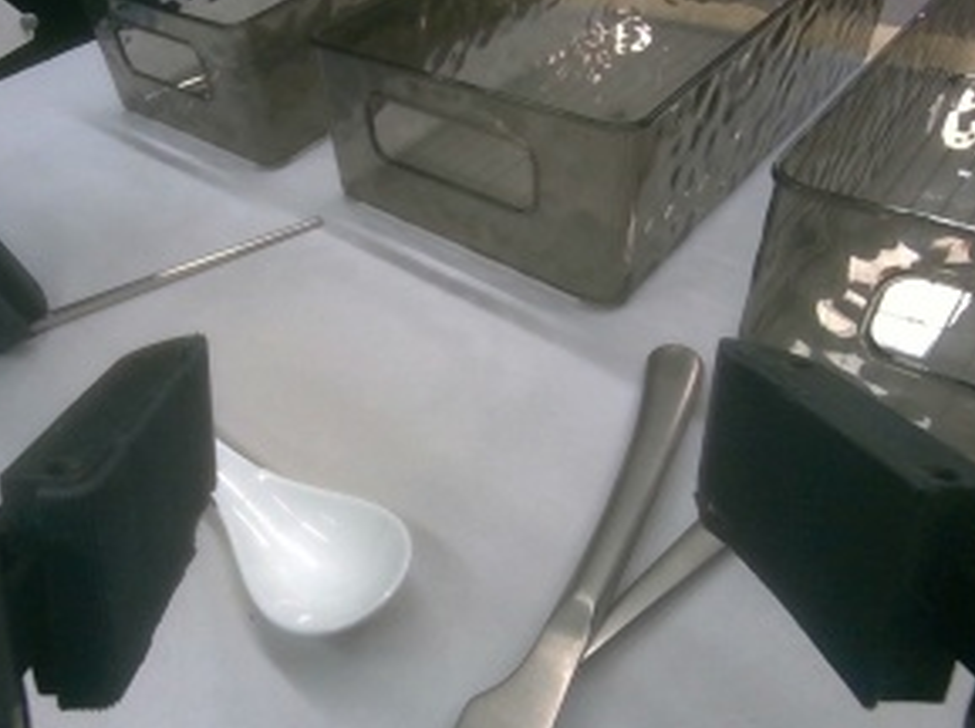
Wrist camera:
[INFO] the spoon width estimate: 1.6 inches.
